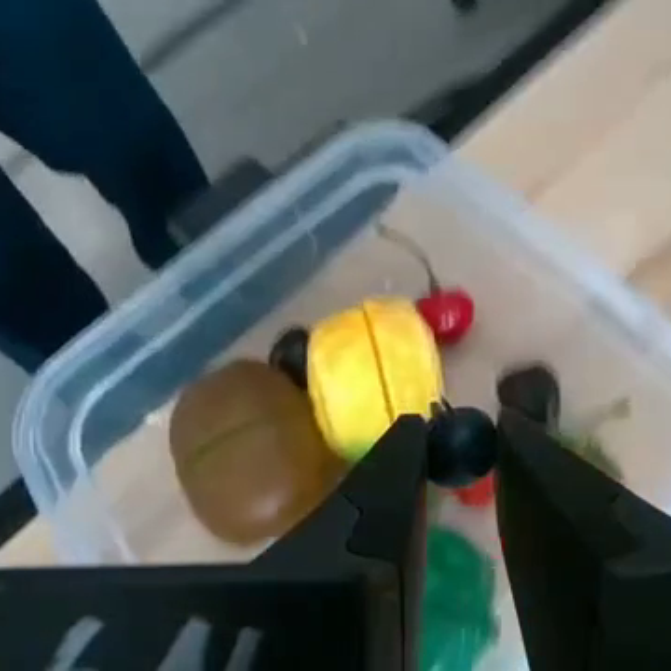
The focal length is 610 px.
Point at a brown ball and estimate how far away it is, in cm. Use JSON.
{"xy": [258, 466], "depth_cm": 19.5}
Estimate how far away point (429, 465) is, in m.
0.103
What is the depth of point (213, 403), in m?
0.208
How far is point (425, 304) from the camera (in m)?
0.234
